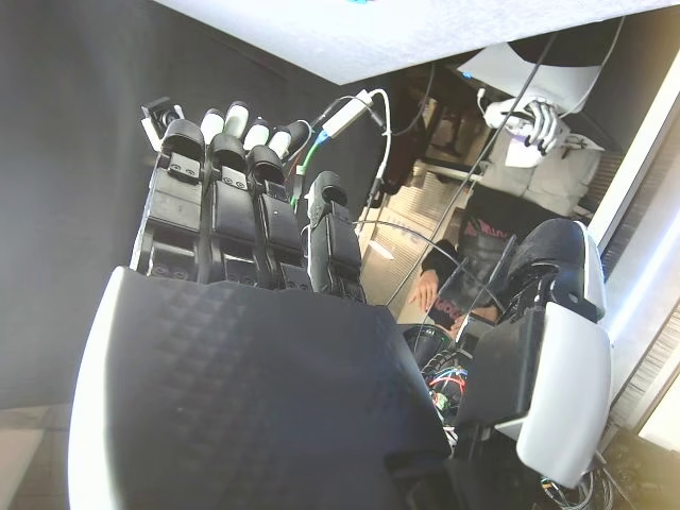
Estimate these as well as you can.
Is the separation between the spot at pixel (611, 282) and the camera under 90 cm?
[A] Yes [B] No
A

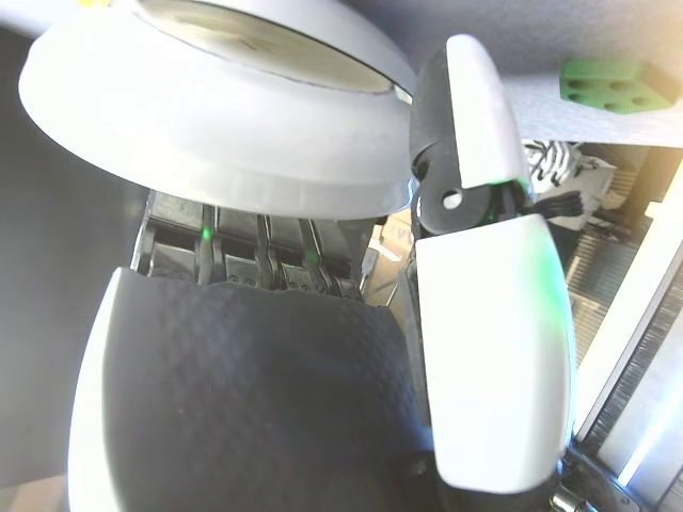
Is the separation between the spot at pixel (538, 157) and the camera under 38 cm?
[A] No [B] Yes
A

